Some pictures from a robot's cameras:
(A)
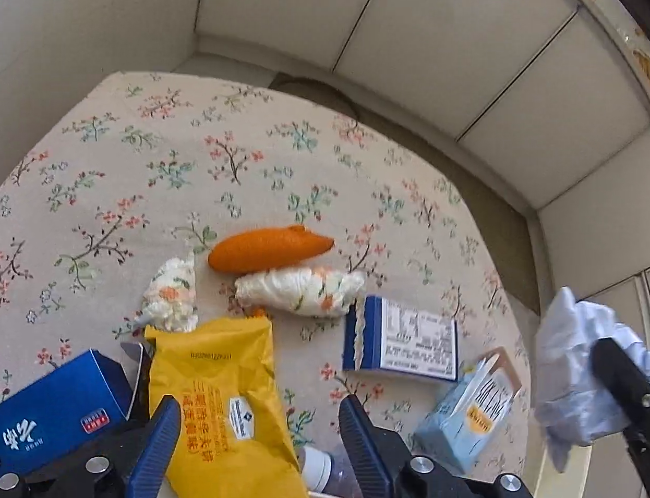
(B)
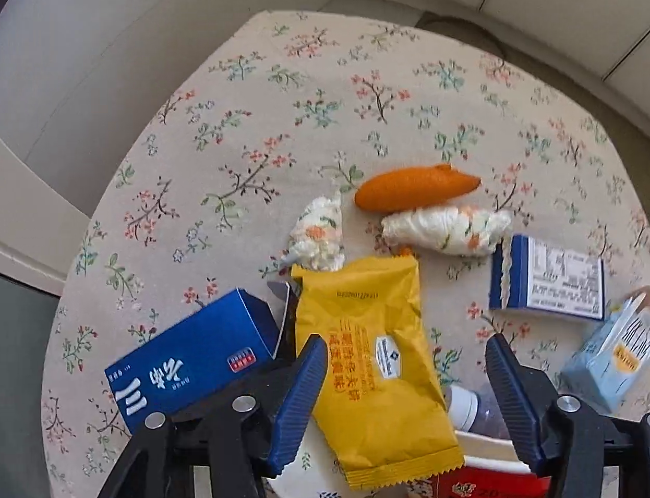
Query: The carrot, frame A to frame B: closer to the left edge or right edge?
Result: right edge
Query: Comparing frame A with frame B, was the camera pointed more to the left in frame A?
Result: no
